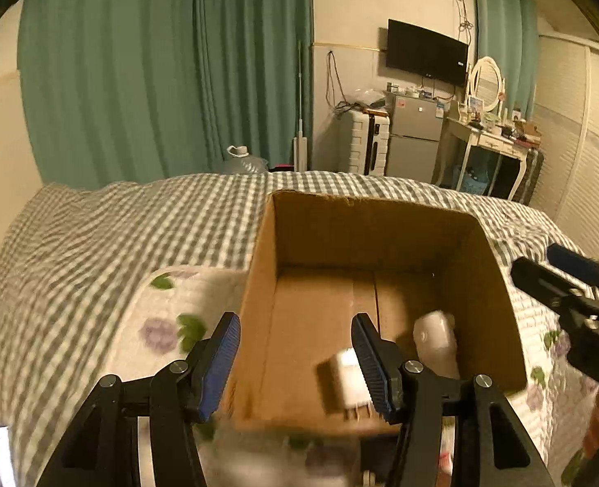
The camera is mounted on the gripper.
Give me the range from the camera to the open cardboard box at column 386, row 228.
about 24.5 cm
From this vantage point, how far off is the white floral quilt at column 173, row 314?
about 23.6 cm
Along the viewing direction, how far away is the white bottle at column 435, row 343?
about 20.2 cm
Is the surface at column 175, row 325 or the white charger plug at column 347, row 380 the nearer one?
the white charger plug at column 347, row 380
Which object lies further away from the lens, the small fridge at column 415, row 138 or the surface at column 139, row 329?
the small fridge at column 415, row 138
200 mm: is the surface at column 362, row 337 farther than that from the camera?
nope
